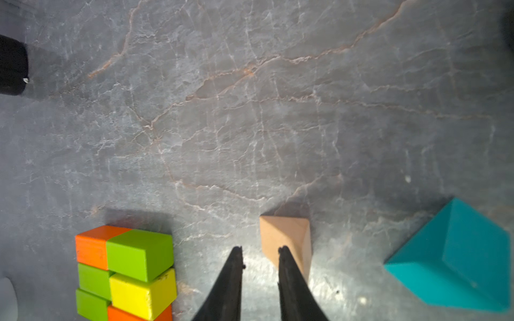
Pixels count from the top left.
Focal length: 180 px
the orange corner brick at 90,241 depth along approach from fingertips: 7.4 cm
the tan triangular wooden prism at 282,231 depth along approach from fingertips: 2.9 cm
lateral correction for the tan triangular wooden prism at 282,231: right
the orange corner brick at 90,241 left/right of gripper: left
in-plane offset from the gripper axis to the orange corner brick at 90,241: left by 18.6 cm, down by 7.9 cm
